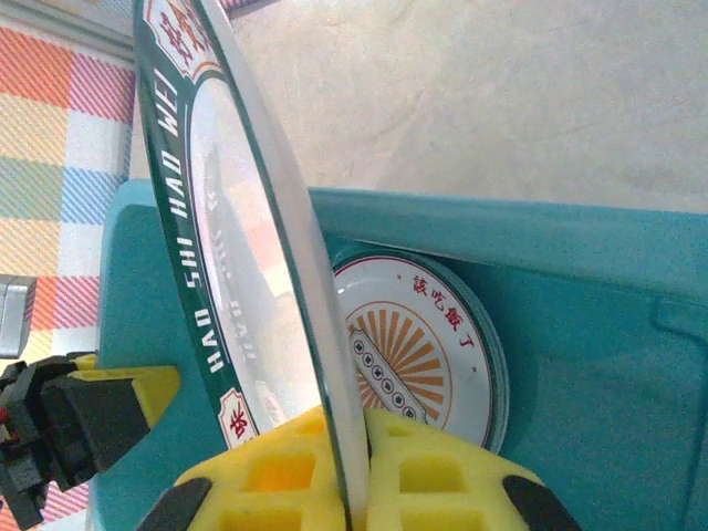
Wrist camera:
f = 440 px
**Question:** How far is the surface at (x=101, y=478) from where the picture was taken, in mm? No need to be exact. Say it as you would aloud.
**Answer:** two hundred sixty millimetres

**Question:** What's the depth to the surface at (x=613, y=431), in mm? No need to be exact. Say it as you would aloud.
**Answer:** two hundred forty-one millimetres

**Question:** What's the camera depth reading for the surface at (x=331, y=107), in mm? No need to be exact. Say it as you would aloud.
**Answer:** three hundred ninety-four millimetres

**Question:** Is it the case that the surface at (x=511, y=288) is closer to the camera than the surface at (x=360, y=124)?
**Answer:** yes

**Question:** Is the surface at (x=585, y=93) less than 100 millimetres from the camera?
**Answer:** no

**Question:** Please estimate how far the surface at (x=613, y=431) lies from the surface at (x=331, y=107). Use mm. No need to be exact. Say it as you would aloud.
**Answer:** three hundred twenty-six millimetres

